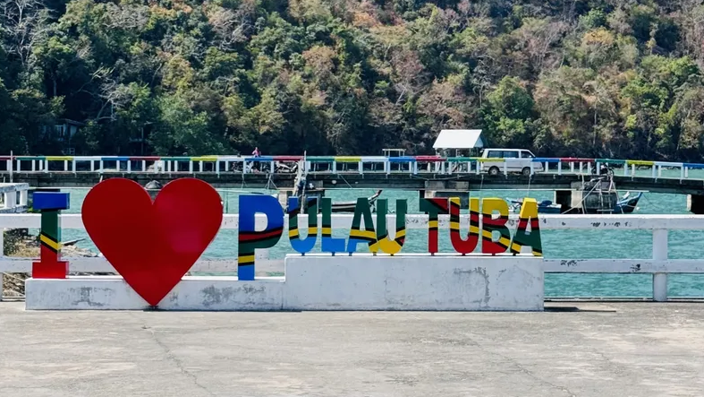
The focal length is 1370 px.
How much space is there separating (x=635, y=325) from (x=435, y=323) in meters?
2.06

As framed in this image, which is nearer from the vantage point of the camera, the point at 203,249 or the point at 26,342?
the point at 26,342

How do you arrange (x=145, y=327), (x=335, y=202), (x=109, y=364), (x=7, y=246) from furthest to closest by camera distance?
(x=335, y=202)
(x=7, y=246)
(x=145, y=327)
(x=109, y=364)

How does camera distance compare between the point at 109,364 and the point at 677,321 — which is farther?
the point at 677,321

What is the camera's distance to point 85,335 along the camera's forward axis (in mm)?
13071

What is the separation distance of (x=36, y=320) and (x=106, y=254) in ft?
3.56

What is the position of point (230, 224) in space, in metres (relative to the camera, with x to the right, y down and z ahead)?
(-1.40, 0.30, 15.77)

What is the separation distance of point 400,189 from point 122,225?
64887 millimetres

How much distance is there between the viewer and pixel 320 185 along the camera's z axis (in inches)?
3061

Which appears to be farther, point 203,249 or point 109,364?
point 203,249

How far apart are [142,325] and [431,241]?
11.6ft

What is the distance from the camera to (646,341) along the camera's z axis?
1300 centimetres

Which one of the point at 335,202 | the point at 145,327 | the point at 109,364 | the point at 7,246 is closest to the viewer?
the point at 109,364

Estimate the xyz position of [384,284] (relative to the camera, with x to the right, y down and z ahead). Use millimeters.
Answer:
(356, 949, 15183)

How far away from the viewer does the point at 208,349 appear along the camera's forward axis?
1227cm

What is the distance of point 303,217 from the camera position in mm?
16218

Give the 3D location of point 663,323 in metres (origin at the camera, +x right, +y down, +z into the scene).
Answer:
(3.25, 1.31, 14.32)

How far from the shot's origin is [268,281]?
1508 centimetres

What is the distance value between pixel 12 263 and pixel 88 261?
86 cm

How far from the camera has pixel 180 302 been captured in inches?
593

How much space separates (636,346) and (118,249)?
5.59 metres

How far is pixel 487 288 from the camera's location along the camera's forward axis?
1521 cm

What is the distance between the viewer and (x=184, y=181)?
1492cm
